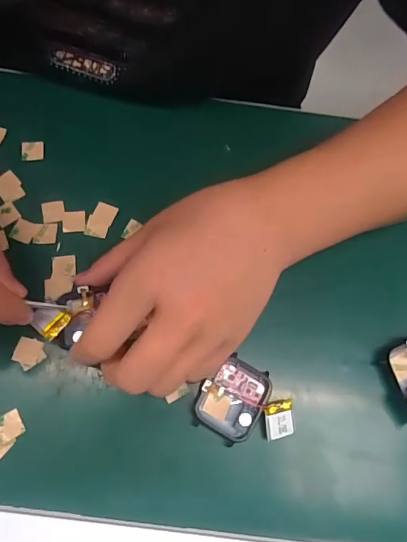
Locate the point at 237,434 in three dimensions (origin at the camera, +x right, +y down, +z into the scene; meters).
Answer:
(0.020, 0.096, 0.236)

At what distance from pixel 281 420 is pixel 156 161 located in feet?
0.736

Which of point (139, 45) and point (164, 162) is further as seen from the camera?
point (164, 162)

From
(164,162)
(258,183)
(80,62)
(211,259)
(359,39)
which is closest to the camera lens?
(211,259)

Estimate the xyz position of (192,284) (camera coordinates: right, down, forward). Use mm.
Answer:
(-5, 6, 197)

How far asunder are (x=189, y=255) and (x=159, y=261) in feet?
0.050

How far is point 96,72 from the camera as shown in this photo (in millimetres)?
298

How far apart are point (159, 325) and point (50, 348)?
0.315ft

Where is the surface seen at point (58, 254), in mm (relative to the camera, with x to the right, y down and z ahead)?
(-98, -11, 272)

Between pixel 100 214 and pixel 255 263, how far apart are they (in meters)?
0.125

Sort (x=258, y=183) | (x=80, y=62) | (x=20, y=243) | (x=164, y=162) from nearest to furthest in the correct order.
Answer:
1. (x=258, y=183)
2. (x=20, y=243)
3. (x=80, y=62)
4. (x=164, y=162)

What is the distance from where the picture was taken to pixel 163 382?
207 millimetres

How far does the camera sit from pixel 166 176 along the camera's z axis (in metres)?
0.339

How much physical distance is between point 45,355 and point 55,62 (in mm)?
216

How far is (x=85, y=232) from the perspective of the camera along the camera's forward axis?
27.9cm

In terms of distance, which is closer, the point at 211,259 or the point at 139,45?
the point at 211,259

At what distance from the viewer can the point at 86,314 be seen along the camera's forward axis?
253 mm

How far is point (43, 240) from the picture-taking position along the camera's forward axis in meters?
0.274

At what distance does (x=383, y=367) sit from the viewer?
260 mm

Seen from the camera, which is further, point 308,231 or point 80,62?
point 80,62

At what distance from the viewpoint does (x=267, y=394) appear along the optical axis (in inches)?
9.59

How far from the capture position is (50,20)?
277mm
